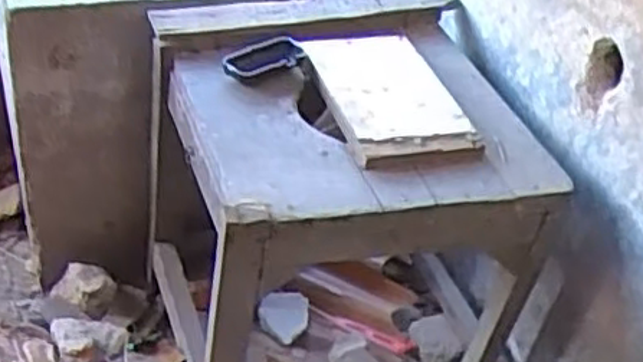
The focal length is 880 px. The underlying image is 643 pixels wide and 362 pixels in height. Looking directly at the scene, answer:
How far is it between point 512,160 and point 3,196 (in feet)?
2.725

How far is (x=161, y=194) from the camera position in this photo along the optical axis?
130.4 centimetres

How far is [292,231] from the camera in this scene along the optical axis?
0.944 meters

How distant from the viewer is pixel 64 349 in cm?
123.0

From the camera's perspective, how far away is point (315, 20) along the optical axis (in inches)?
47.96

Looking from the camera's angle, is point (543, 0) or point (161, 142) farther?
point (161, 142)

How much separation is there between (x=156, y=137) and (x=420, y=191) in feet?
1.441

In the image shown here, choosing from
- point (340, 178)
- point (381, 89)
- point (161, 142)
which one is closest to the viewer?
point (340, 178)

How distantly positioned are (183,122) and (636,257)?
56.3 cm

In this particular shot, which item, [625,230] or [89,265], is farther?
[89,265]

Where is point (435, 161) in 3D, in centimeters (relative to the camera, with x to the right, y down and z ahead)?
(13.2, -2.2, 103.6)

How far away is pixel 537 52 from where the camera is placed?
3.751 ft

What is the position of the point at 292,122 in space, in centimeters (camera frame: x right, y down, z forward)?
(-3.5, -7.1, 108.0)

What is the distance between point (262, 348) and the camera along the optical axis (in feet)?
4.383

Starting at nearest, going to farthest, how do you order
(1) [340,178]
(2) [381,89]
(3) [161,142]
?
(1) [340,178]
(2) [381,89]
(3) [161,142]

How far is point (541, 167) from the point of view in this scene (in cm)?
104.8

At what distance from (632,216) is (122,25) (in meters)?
0.674

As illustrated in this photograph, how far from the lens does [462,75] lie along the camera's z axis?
1.188m

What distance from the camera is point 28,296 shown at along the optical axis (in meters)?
1.338

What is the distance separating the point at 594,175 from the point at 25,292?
2.796 feet

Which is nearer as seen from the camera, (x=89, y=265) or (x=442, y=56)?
(x=442, y=56)

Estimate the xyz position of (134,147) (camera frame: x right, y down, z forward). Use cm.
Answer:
(-27.1, -4.9, 127.1)

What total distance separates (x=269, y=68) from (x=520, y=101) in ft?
1.095
